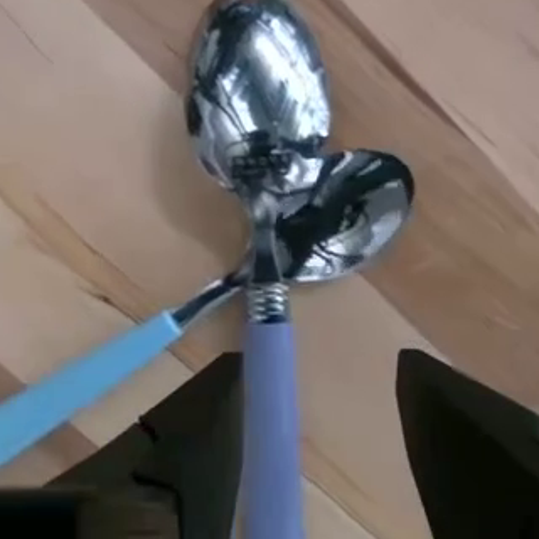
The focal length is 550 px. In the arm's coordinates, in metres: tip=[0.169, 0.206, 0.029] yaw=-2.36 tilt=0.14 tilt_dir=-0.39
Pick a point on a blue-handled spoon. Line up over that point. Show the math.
Blue-handled spoon: pixel (61, 398)
Spot straight below the gripper: (319, 312)
Offset right in the image ~ -0.072 m
Offset up in the image ~ -0.024 m
Image right, in the arm's axes = (cos(yaw), sin(yaw)) = (cos(-2.36), sin(-2.36)) = (-0.710, -0.704)
Image up, in the arm's axes = (-sin(yaw), cos(yaw)) = (0.704, -0.710)
Move = offset right * image right + offset up * image up = -0.072 * (-0.710, -0.704) + (-0.024) * (0.704, -0.710) = (0.034, 0.068) m
Goal = tip + move = (0.169, 0.206) + (0.034, 0.068) = (0.203, 0.274) m
Distance to move = sqrt(0.034**2 + 0.068**2) = 0.076 m
Already lined up (within 0.02 m)? 0.076 >= 0.02, so no
